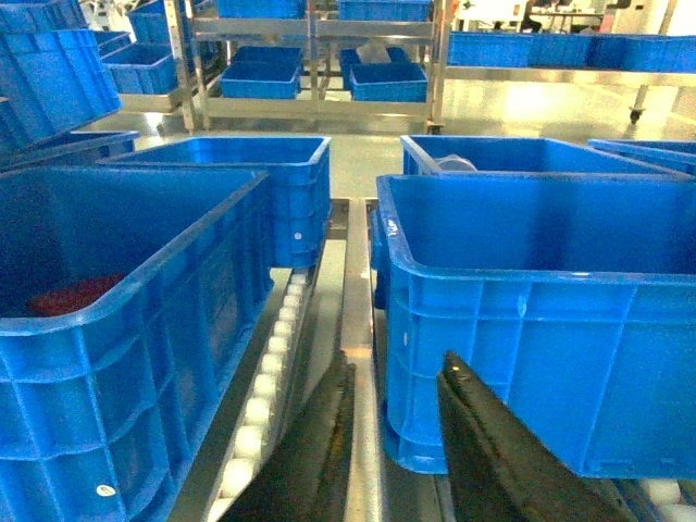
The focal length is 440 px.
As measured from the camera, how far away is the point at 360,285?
0.66m

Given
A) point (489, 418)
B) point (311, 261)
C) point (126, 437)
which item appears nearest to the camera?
point (489, 418)

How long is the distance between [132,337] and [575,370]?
0.27 meters

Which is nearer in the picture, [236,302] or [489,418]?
[489,418]

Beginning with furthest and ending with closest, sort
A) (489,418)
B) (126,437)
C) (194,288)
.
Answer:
(194,288)
(126,437)
(489,418)

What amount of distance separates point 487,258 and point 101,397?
49.3 centimetres

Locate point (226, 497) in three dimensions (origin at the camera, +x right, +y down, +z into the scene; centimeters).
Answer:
(-10.1, 17.2, 33.1)

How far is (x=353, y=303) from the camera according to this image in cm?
60.5

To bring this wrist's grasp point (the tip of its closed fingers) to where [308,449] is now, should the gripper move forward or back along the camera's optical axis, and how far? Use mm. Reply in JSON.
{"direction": "back", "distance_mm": 30}

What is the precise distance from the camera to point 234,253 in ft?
1.50

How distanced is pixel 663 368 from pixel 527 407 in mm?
90

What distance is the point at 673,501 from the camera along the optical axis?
32.9 centimetres

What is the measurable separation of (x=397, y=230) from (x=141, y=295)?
0.18 meters

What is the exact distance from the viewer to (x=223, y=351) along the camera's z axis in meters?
0.43

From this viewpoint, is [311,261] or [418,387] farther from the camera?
[311,261]

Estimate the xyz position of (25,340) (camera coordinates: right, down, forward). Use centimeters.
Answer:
(-15.7, 3.3, 20.5)

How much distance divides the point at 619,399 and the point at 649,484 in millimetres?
98

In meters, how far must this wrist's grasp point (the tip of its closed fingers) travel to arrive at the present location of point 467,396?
0.02

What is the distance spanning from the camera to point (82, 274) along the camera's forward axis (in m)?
0.65

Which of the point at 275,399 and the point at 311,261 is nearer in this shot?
the point at 275,399

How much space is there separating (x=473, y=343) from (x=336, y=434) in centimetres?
21.7

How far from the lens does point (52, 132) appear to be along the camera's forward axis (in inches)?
30.17

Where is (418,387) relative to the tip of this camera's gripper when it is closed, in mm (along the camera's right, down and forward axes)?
(30, 57, 199)

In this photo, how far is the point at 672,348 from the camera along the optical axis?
282mm

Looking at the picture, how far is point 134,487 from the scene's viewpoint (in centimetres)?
27.1

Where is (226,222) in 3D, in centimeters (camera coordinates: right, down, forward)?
(-12.9, -4.6, 42.5)

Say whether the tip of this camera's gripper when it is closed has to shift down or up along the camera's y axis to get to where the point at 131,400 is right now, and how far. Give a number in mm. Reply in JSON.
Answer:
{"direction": "down", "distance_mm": 54}
